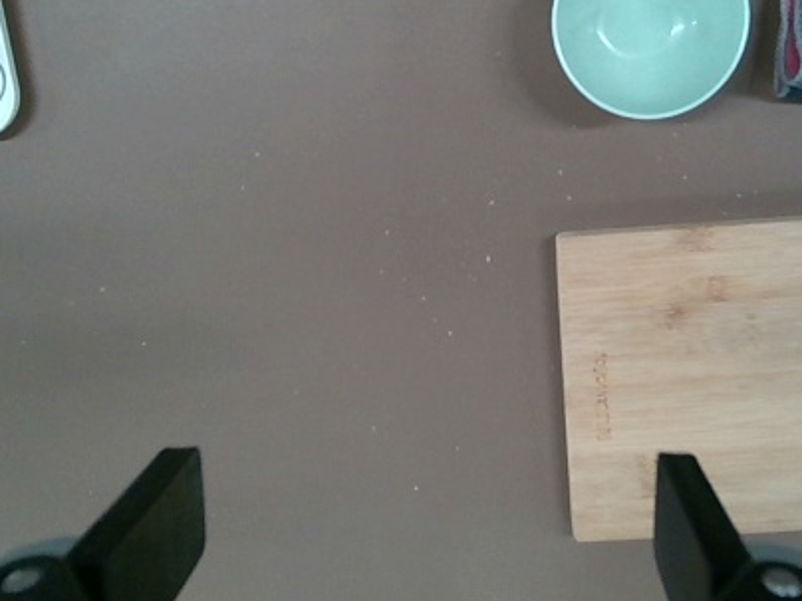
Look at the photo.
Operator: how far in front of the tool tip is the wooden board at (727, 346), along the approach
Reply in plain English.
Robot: 37.1 cm ahead.
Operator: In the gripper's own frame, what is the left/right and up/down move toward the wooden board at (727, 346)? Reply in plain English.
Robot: The gripper should go 18.5 cm to the right and 9.4 cm down.
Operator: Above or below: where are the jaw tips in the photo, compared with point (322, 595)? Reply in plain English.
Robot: The jaw tips appear above point (322, 595) in the photo.
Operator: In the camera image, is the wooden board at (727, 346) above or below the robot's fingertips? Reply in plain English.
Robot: The wooden board at (727, 346) appears above the robot's fingertips in the camera image.
